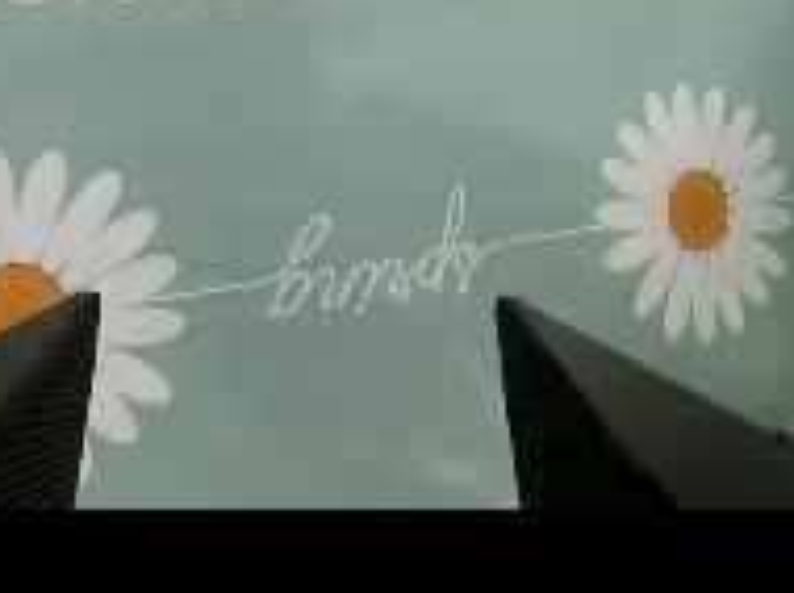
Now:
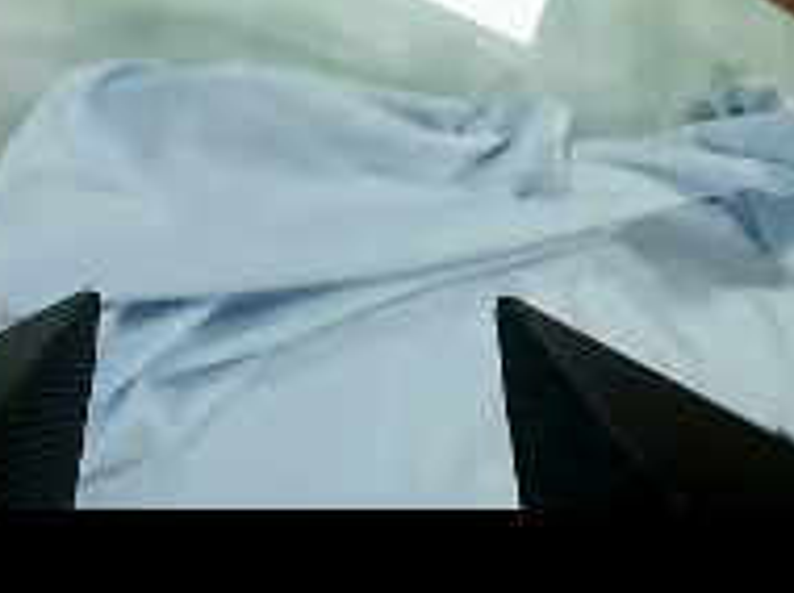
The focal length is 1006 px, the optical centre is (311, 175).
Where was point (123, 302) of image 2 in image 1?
out of view
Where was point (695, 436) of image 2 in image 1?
on the gripper
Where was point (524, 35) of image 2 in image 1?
out of view
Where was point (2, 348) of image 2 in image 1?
on the gripper
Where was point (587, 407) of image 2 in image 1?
on the gripper
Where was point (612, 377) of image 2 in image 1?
on the gripper
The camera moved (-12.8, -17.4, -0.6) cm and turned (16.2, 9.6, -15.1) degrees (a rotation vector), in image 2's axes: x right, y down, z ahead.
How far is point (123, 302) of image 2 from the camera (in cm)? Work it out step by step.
Same point in image 1: out of view, so can't triangulate
Estimated depth ≈ 32.8 cm
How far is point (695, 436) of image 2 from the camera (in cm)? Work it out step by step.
Same point in image 1: it moves with the camera, so can't triangulate
Estimated depth ≈ 8.4 cm
